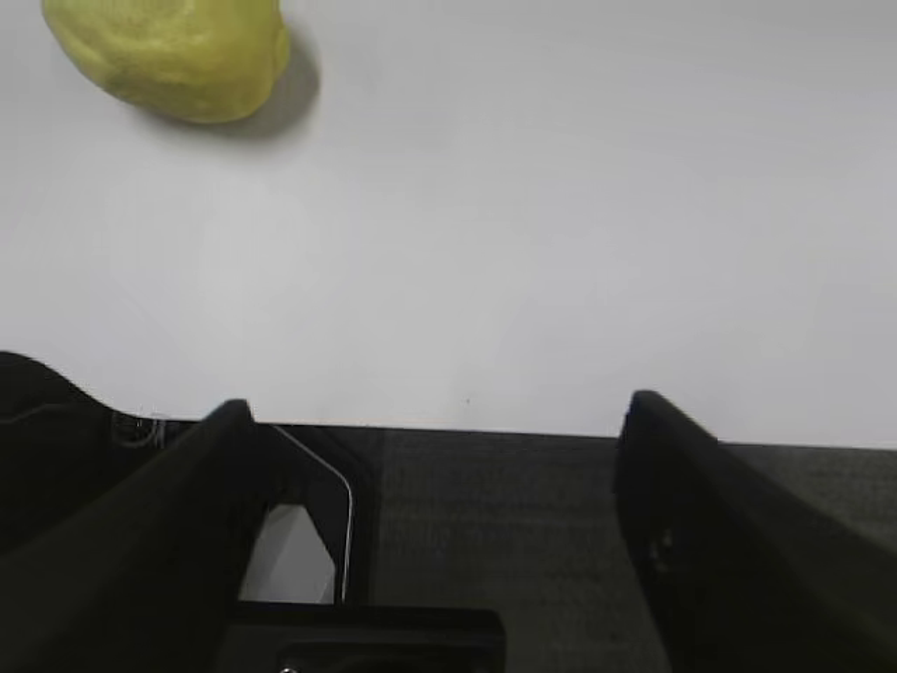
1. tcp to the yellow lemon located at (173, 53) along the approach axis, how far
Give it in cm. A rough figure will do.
17
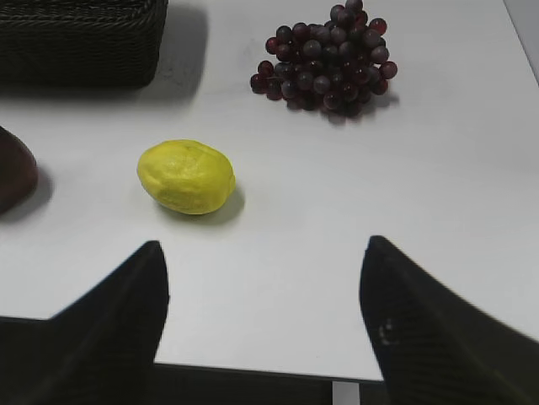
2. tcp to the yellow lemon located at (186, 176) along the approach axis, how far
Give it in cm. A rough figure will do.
24
